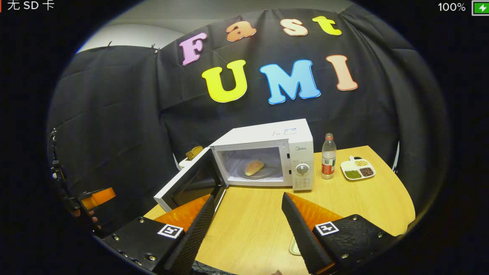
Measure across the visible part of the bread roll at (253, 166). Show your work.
Physical size ≈ 10.3 cm
Endpoints: (245, 173), (262, 161)
Apparent size = sqrt((262 - 245)^2 + (173 - 161)^2) = 21 px
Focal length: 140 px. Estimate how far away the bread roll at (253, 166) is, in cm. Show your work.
Depth = focal length * physical size / apparent size = 140 * 10.3 / 21 = 68.7 cm
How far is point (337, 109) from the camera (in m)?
0.622
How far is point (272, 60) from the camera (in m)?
0.641
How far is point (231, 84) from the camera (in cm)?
74.7
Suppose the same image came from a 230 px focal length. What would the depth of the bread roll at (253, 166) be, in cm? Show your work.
Depth = focal length * physical size / apparent size = 230 * 10.3 / 21 = 112.8 cm
